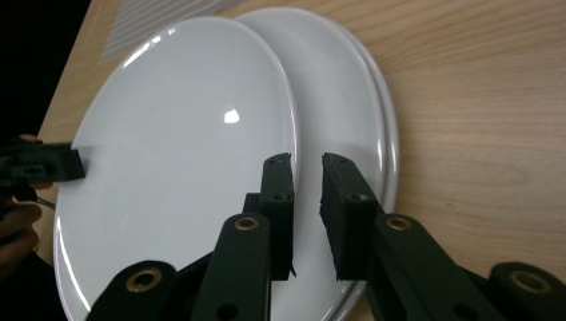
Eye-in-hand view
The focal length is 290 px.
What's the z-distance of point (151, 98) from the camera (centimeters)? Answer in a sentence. It's roughly 21.8 centimeters from the lens.
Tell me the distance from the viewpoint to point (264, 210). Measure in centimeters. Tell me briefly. Approximately 7.1 centimeters.
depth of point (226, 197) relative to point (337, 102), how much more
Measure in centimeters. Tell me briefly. By about 5.1 centimeters.
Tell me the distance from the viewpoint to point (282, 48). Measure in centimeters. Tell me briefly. Roughly 15.1 centimeters from the viewpoint.
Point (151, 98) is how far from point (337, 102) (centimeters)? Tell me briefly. Roughly 16.0 centimeters in a straight line.
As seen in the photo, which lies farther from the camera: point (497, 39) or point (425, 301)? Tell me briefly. Probably point (497, 39).
